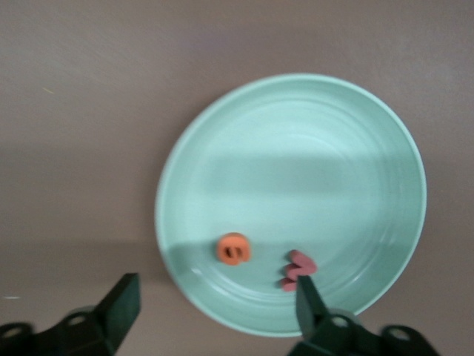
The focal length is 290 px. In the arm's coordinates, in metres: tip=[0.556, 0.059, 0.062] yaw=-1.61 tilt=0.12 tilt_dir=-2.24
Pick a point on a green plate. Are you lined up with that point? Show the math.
Green plate: at (300, 162)
Spot straight below the gripper: (216, 242)
Error right in the image ~ 0.065 m
Error up in the image ~ 0.060 m
Image right, in the arm's axes = (cos(yaw), sin(yaw)) = (cos(-1.61), sin(-1.61)) = (-0.039, -0.999)
Image up, in the arm's axes = (-sin(yaw), cos(yaw)) = (0.999, -0.039)
Move = error right * image right + error up * image up = 0.065 * (-0.039, -0.999) + 0.060 * (0.999, -0.039) = (0.057, -0.067) m
Target = tip + move = (0.556, 0.059) + (0.057, -0.067) = (0.613, -0.008) m
Distance to move = sqrt(0.057**2 + (-0.067)**2) = 0.088 m
Lined up (within 0.02 m)? 0.088 >= 0.02, so no
